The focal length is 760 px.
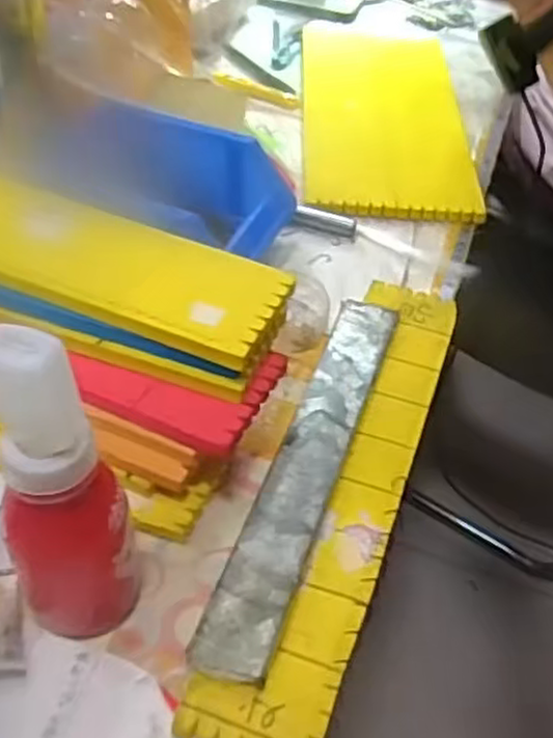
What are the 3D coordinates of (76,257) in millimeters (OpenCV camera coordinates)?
(-118, -66, 452)

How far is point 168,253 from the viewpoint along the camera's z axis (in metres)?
0.464

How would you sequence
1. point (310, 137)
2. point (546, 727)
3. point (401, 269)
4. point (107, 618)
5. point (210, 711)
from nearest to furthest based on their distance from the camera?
1. point (210, 711)
2. point (107, 618)
3. point (401, 269)
4. point (310, 137)
5. point (546, 727)

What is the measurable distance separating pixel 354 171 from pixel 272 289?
11.11 inches

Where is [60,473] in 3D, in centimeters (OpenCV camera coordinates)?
(-8.8, 4.3, 31.8)

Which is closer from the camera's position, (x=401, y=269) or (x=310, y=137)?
(x=401, y=269)

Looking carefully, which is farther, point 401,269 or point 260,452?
point 401,269

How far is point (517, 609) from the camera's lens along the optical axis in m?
1.208

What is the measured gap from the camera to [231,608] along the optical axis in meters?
0.398

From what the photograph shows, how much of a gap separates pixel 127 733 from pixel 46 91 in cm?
48.2

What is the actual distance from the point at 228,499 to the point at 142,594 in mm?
74

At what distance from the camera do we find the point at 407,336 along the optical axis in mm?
547

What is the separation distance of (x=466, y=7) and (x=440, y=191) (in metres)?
0.506

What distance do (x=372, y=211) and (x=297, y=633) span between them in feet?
1.287

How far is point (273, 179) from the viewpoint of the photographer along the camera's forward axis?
2.038 ft

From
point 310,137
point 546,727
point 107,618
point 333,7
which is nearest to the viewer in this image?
point 107,618

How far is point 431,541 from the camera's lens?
1.317m

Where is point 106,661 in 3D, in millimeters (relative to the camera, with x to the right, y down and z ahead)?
(-86, 148, 393)

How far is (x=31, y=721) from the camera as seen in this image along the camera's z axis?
378 millimetres

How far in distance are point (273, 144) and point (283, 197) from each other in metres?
0.140

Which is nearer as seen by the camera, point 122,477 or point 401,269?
point 122,477

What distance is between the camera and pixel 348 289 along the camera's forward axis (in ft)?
1.964

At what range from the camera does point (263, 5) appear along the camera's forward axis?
1.009 meters
